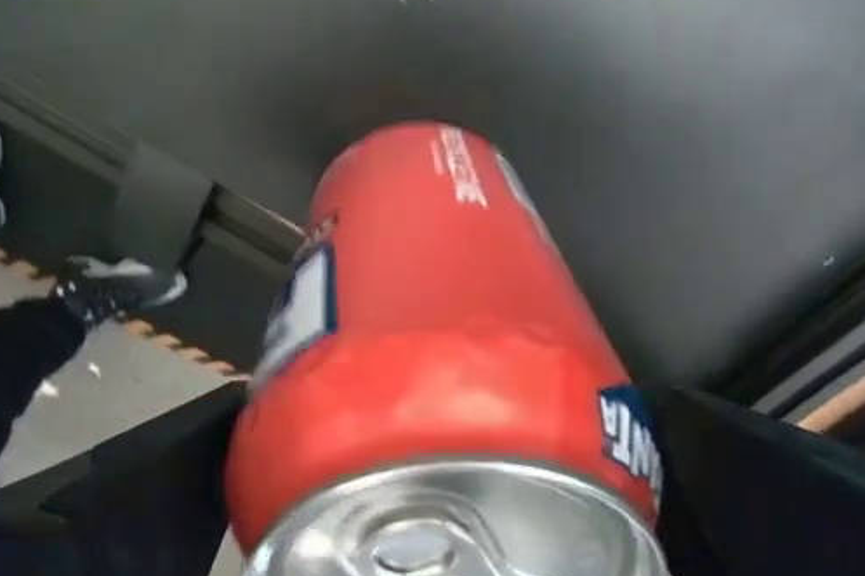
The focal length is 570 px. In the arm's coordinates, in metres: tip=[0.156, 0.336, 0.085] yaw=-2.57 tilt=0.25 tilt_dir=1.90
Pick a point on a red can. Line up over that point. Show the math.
Red can: at (449, 405)
Spot straight below the gripper: (462, 398)
Offset right in the image ≈ -0.004 m
Offset up in the image ≈ 0.027 m
Image right, in the arm's axes = (cos(yaw), sin(yaw)) = (cos(-2.57), sin(-2.57)) = (-0.841, -0.541)
Image up, in the arm's axes = (-sin(yaw), cos(yaw)) = (0.541, -0.841)
Move = offset right × image right + offset up × image up = -0.004 × (-0.841, -0.541) + 0.027 × (0.541, -0.841) = (0.018, -0.021) m
Target = tip + move = (0.156, 0.336) + (0.018, -0.021) = (0.174, 0.315) m
Length of the move = √(0.018² + (-0.021)²) = 0.028 m
Lined up before moving (within 0.02 m)? 0.028 ≥ 0.02, so no
